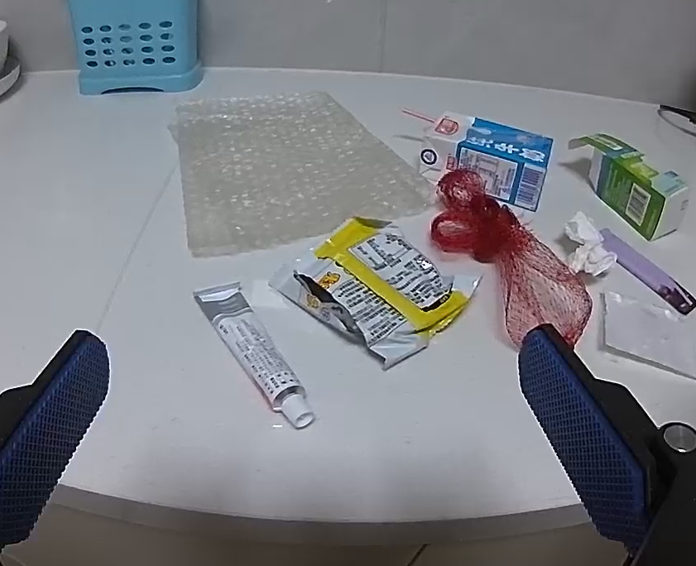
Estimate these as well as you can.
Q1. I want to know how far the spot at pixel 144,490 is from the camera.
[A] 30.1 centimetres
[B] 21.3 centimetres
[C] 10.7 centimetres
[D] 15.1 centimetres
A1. [B]

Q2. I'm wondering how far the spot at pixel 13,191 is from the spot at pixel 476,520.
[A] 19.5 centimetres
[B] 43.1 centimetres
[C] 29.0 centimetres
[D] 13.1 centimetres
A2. [B]

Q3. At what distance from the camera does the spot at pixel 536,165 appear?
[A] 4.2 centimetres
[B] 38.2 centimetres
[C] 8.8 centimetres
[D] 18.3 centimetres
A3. [B]

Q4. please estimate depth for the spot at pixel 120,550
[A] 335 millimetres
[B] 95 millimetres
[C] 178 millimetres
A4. [A]

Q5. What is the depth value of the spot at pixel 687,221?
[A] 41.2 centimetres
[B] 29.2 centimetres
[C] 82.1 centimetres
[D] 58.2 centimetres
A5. [A]

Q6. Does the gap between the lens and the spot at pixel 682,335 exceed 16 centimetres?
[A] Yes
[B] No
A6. [A]

